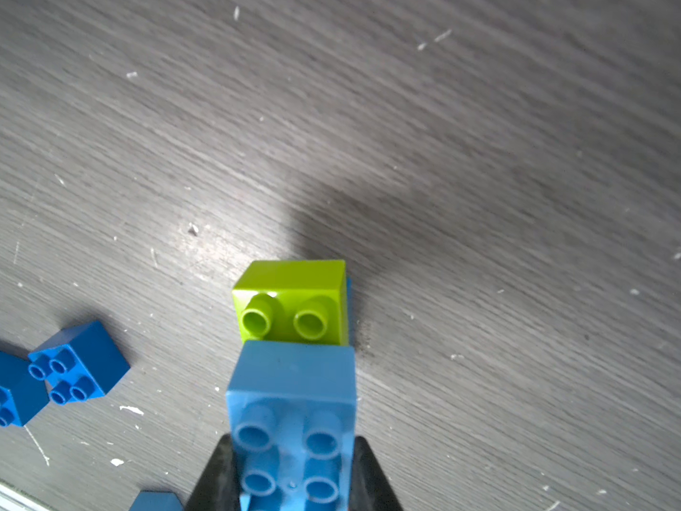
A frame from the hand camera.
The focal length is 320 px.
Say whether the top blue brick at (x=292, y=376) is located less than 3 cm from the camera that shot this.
No
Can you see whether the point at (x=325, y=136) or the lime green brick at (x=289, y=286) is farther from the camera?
The point at (x=325, y=136)
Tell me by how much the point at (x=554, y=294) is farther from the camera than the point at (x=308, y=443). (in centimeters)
4.8 cm
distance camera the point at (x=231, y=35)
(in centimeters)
10.0 cm
